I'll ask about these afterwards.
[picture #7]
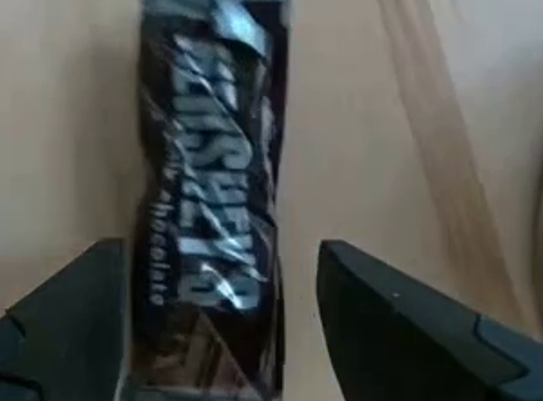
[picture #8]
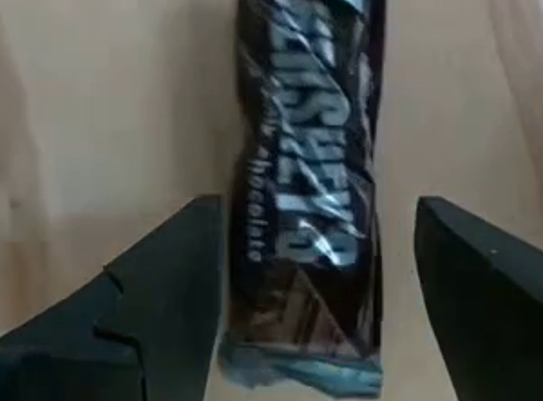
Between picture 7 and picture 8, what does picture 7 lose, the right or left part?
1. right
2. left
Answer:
2
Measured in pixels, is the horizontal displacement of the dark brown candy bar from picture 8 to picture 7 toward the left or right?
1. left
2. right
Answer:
1
